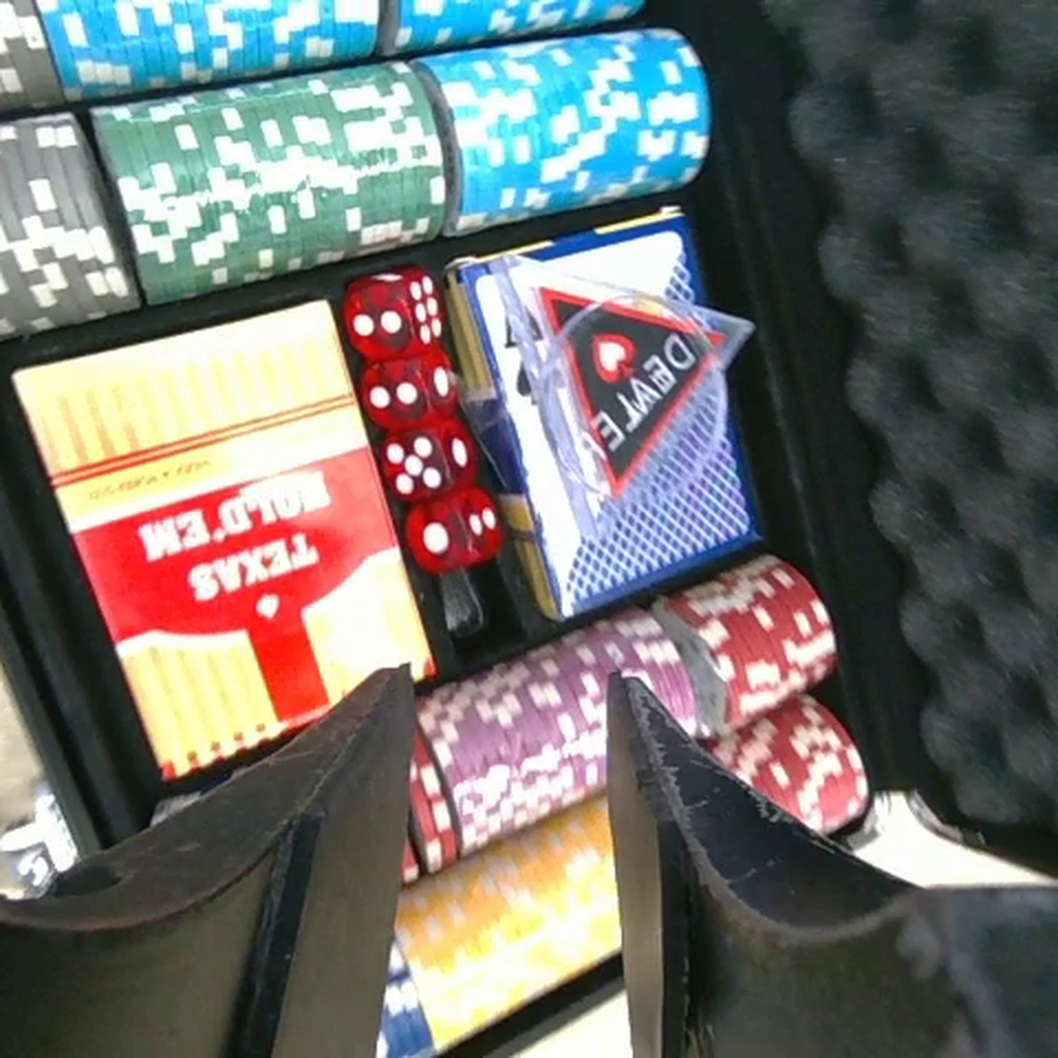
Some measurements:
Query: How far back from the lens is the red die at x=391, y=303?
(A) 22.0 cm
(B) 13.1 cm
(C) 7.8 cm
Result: A
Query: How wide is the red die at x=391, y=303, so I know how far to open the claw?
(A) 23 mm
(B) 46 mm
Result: A
